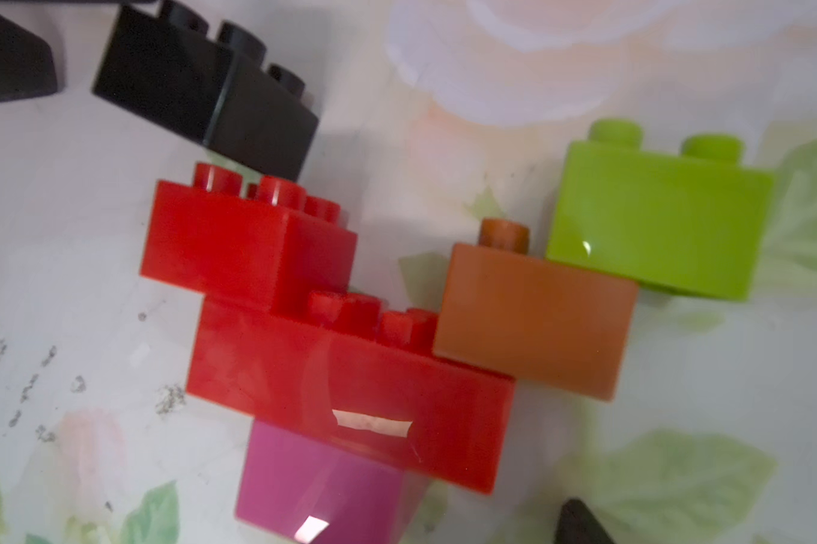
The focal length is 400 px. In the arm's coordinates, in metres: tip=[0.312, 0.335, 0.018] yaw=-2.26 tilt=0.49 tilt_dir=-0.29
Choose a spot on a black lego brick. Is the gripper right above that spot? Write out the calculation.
Black lego brick: at (191, 82)
Spot straight below the gripper: (464, 497)
Offset right in the image ≈ -0.052 m
Offset up in the image ≈ 0.088 m
Image right, in the arm's axes = (cos(yaw), sin(yaw)) = (cos(-2.26), sin(-2.26)) = (-0.636, -0.772)
Image up, in the arm's axes = (-sin(yaw), cos(yaw)) = (0.772, -0.636)
Move = offset right * image right + offset up * image up = -0.052 * (-0.636, -0.772) + 0.088 * (0.772, -0.636) = (0.101, -0.016) m
Target = tip + move = (0.312, 0.335) + (0.101, -0.016) = (0.413, 0.319) m
Length of the move = sqrt(0.101^2 + (-0.016)^2) = 0.102 m
Lined up (within 0.02 m)? 0.102 >= 0.02, so no
